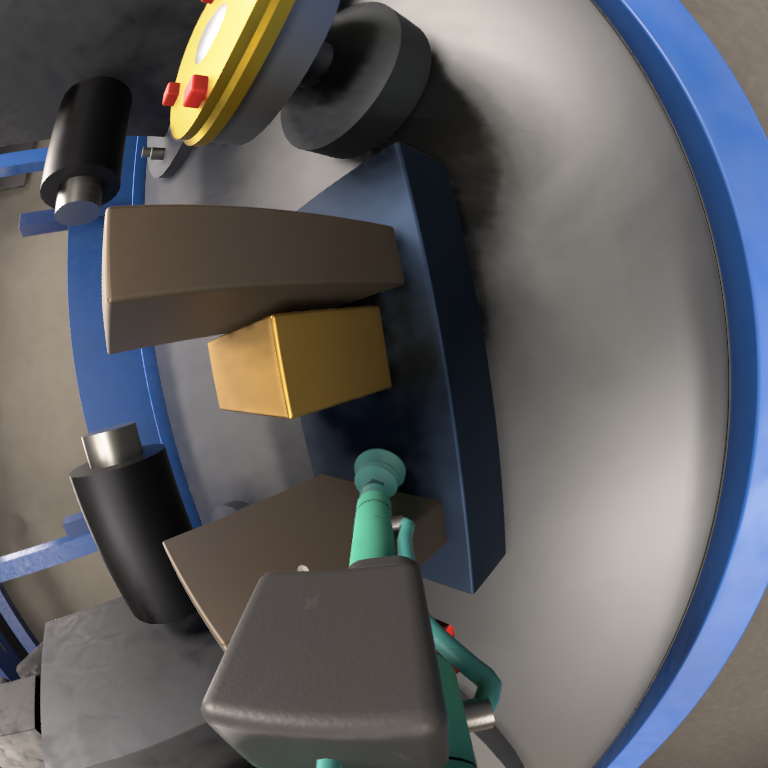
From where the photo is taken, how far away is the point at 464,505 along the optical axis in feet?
0.59

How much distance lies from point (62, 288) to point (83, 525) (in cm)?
256.8

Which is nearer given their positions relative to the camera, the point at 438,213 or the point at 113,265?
the point at 113,265

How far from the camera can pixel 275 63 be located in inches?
4.53

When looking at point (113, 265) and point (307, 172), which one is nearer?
point (113, 265)

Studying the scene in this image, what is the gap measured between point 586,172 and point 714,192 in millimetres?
74

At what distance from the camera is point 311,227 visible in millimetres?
132

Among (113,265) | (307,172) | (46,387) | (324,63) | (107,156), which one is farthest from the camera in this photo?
(46,387)

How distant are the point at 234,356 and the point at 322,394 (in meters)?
0.06

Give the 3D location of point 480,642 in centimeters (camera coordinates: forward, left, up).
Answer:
(25.6, -9.4, -25.3)

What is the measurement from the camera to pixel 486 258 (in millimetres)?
191

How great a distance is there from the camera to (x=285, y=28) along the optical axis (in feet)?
0.32

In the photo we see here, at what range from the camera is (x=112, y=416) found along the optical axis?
39.09 inches

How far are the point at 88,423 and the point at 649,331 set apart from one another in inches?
57.79

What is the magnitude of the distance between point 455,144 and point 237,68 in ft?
0.47

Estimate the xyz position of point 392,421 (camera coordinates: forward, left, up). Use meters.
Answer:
(0.203, -0.005, -0.023)

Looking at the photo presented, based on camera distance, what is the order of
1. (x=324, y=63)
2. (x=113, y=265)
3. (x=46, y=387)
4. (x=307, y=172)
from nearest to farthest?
1. (x=113, y=265)
2. (x=324, y=63)
3. (x=307, y=172)
4. (x=46, y=387)

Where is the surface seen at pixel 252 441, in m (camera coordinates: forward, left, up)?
(0.489, 0.201, -0.088)

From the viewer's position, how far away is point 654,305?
131 millimetres

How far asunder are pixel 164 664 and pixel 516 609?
519mm

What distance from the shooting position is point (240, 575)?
0.448ft

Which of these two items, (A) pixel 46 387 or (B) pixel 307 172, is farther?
(A) pixel 46 387

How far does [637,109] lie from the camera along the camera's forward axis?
10.1 cm
